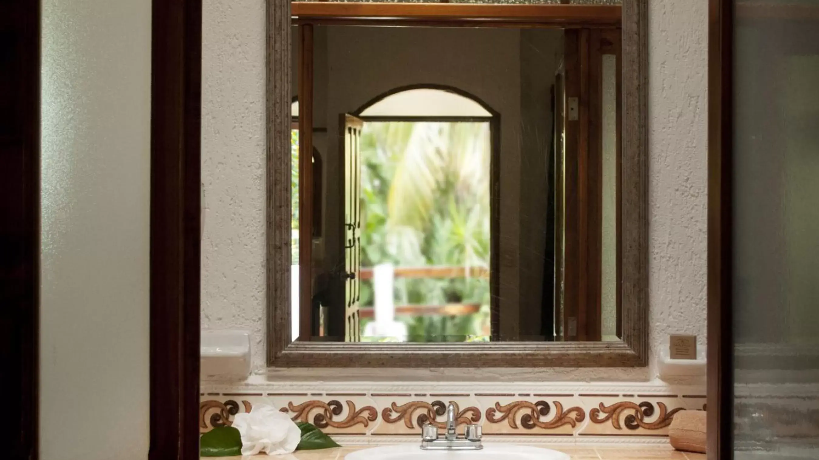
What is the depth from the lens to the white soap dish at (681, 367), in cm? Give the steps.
Edges: (657, 364), (706, 364)
Physical size parallel to the image plane ≈ 11.3 cm
Apparent size = 706 − 657 = 49 px
Focal length ≈ 880 px
Depth = focal length × physical size / apparent size = 880 × 11.3 / 49 = 202.9 cm
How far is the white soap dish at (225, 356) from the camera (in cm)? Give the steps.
Edges: (225, 329), (226, 382)
Physical size parallel to the image plane ≈ 12.1 cm
Apparent size = √((226 − 225)² + (382 − 329)²) = 53 px
Depth = focal length × physical size / apparent size = 880 × 12.1 / 53 = 200.9 cm
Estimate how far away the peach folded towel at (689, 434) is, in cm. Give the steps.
Edges: (687, 409), (688, 451)
Physical size parallel to the image plane ≈ 9.5 cm
Apparent size = √((688 − 687)² + (451 − 409)²) = 42 px
Depth = focal length × physical size / apparent size = 880 × 9.5 / 42 = 199.0 cm
